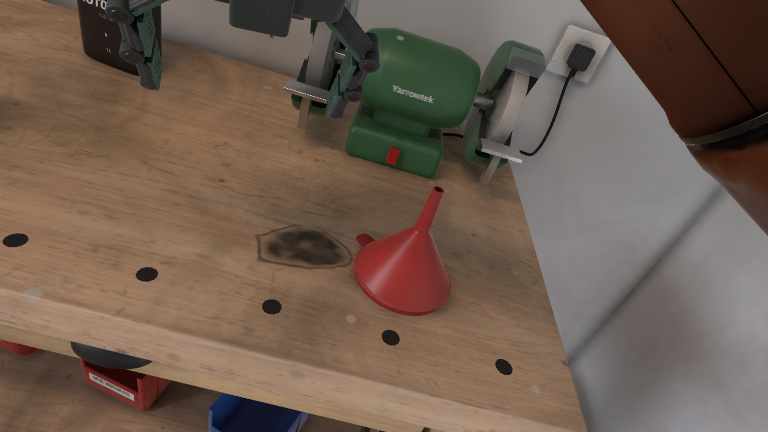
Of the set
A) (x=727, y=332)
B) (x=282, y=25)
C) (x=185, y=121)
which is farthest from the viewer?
(x=727, y=332)

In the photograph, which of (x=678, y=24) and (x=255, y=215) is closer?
(x=678, y=24)

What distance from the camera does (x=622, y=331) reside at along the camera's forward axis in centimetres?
111.0

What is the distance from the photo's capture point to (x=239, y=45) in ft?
2.799

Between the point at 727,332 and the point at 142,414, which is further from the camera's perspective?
the point at 142,414

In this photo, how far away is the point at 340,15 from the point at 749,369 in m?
0.915

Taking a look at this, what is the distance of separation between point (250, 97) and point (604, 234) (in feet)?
2.705

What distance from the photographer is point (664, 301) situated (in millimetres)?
1003

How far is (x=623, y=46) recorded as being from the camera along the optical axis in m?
0.194

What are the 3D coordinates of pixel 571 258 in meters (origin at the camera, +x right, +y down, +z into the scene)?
(0.455, 0.103, 1.079)

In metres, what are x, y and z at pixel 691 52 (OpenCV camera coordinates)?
(0.123, -0.065, 0.178)

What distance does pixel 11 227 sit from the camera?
41.8 centimetres

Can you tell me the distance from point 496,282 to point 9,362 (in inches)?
39.91

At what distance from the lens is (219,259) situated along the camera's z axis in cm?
45.8

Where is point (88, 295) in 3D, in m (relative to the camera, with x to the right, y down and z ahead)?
(-0.256, 0.069, 0.385)

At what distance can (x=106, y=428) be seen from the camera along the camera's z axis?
87.7 centimetres

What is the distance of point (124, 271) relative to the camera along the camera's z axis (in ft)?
1.360

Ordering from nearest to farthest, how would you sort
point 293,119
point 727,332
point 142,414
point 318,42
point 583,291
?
point 318,42 → point 293,119 → point 727,332 → point 142,414 → point 583,291

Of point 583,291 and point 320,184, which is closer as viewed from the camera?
point 320,184

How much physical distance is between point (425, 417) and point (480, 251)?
244mm

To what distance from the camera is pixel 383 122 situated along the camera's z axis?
0.683 meters

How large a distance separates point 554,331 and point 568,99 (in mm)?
521

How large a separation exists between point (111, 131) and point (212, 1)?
1.211 ft
